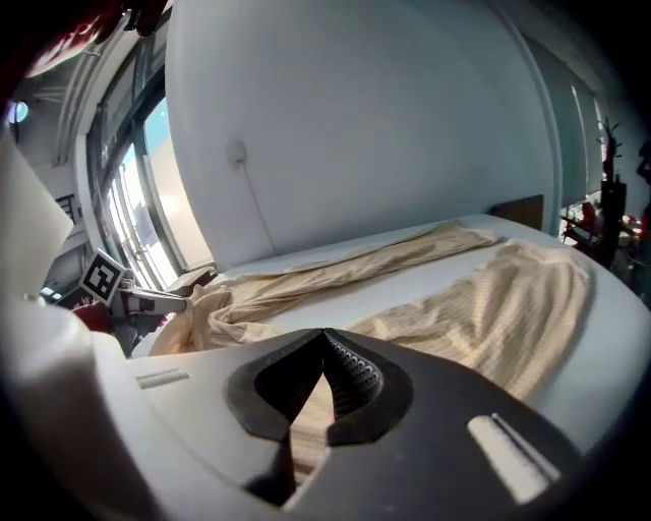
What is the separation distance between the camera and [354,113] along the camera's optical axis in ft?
1.47

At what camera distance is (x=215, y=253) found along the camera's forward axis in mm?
740

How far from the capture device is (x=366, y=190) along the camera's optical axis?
0.56 meters

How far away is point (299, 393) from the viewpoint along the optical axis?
7.2cm

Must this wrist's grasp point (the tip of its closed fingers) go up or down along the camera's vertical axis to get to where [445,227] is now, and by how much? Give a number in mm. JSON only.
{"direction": "up", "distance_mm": 134}

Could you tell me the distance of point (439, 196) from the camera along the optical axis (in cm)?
52.8

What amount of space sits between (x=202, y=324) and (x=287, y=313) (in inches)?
7.99

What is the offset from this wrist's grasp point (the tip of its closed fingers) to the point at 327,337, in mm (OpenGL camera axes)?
(8, 1, 16)

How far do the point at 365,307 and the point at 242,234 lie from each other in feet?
2.26

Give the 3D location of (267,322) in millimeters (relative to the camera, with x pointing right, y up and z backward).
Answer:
(-107, -123, -260)

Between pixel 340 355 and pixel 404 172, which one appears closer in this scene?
pixel 340 355

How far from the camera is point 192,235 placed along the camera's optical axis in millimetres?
1109

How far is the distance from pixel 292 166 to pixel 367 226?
38.7 cm

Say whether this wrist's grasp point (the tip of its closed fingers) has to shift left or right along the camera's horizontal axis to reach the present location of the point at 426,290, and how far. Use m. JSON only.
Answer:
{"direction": "right", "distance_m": 0.161}

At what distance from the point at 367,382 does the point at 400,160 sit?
2.175 ft

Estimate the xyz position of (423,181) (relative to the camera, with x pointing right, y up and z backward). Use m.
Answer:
(0.390, 0.292, -0.515)

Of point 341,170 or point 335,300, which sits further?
point 341,170

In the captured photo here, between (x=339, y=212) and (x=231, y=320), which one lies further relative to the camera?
(x=339, y=212)

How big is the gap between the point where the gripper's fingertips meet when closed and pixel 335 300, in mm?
159

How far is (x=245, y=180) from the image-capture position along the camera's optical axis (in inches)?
23.53

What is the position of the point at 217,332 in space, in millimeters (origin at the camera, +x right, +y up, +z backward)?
(-209, -149, -244)

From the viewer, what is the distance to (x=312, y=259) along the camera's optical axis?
48.5 cm

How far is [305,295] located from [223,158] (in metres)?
0.73

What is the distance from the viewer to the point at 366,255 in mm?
386

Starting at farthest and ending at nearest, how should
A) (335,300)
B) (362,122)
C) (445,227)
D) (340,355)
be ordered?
(362,122)
(445,227)
(335,300)
(340,355)

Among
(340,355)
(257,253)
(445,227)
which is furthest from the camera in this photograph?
(257,253)

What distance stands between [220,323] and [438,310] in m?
0.36
